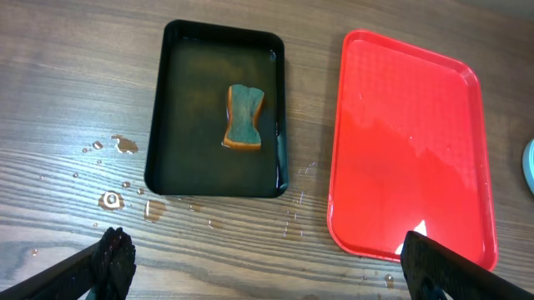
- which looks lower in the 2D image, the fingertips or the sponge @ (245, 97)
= The fingertips.
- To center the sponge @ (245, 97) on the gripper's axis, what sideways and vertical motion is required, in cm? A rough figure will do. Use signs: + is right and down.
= -3, 3
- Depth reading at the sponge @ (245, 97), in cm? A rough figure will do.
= 40
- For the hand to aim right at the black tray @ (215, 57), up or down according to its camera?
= up
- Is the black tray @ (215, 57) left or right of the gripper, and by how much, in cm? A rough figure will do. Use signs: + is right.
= -8
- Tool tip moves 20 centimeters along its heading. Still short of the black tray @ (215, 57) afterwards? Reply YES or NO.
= YES.
